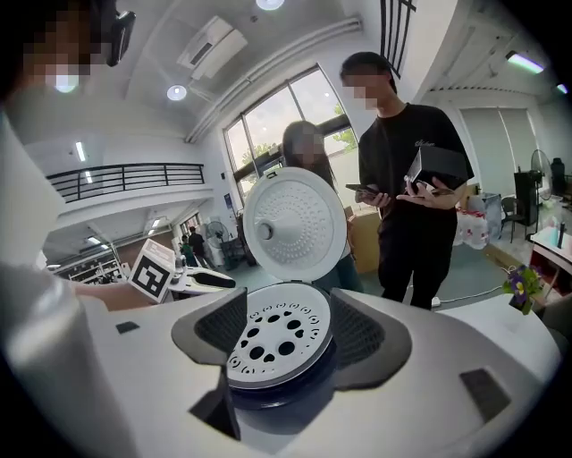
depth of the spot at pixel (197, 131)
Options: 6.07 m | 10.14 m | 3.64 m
3.64 m
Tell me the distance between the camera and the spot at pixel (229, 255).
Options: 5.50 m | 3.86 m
3.86 m
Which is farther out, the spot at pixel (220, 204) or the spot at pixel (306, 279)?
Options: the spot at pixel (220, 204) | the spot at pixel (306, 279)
the spot at pixel (220, 204)
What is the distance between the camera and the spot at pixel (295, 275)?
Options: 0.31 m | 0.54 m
0.31 m
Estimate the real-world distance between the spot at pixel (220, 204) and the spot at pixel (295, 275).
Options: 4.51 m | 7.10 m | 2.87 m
4.51 m
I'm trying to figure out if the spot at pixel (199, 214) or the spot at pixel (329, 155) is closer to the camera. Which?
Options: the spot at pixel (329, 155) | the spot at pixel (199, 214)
the spot at pixel (329, 155)
